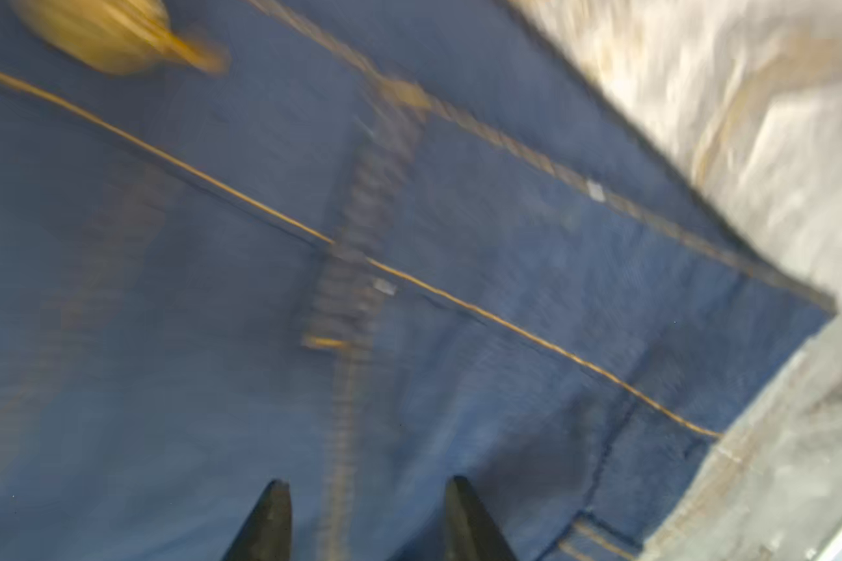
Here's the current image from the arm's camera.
Robot, how far up or down in your own frame do you need to shift to line up with the brass button at (84, 0)?
Answer:
up 3.6 inches
